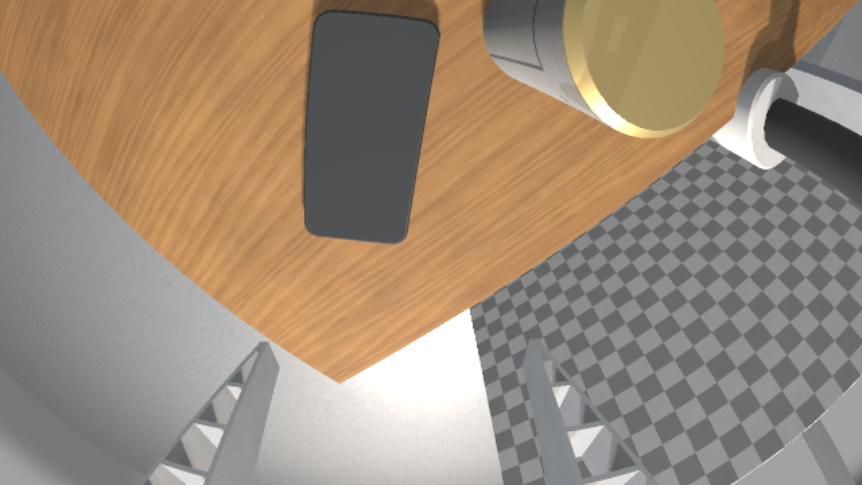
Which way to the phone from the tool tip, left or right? That's left.
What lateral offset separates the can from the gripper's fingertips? Maybe 6.4 centimeters right.
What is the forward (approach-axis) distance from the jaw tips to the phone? Roughly 13.3 centimeters.
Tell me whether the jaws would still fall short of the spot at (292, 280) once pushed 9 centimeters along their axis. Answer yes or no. Yes.
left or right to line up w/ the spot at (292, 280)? left
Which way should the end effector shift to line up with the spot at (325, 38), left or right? Left!
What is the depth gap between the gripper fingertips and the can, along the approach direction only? Approximately 2.2 centimeters.
